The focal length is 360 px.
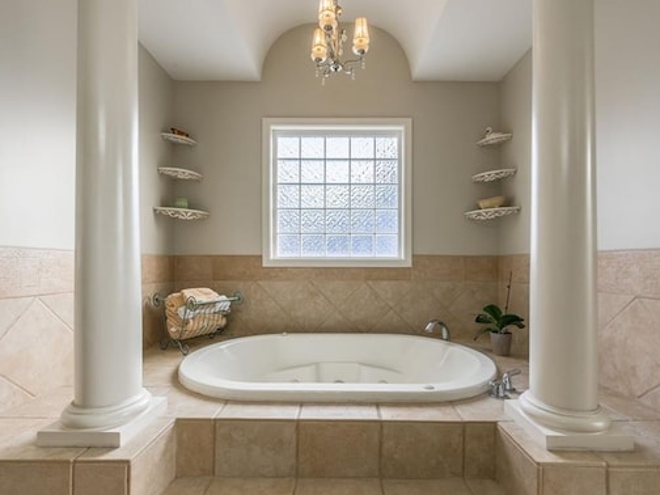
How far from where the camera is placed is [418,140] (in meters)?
2.65

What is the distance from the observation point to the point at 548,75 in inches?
47.2

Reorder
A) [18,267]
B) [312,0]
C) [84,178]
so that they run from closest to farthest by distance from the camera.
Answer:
[84,178] → [18,267] → [312,0]

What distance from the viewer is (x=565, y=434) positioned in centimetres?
111

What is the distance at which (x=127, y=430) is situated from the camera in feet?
3.81

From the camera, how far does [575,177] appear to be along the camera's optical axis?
3.78 ft

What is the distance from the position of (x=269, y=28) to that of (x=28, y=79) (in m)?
1.57

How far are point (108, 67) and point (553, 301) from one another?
5.48 feet

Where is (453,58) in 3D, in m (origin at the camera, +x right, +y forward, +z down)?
(0.81, 2.36, -1.24)

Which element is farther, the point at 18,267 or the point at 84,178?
the point at 18,267

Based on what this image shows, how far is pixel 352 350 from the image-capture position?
241 cm

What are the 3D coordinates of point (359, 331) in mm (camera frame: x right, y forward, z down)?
(216, 2583, 615)

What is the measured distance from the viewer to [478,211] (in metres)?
2.40

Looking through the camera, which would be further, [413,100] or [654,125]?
[413,100]

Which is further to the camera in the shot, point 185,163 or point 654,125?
point 185,163

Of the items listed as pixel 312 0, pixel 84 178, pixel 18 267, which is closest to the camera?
pixel 84 178

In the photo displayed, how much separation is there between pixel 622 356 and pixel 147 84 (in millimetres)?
2977

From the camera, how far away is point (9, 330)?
1368 millimetres

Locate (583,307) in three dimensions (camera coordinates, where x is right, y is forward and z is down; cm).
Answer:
(82, 113, 19)

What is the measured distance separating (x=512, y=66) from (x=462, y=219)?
107cm

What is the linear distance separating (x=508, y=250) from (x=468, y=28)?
1404 millimetres

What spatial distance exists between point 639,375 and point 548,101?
1.16 meters

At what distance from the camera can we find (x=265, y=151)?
266 cm
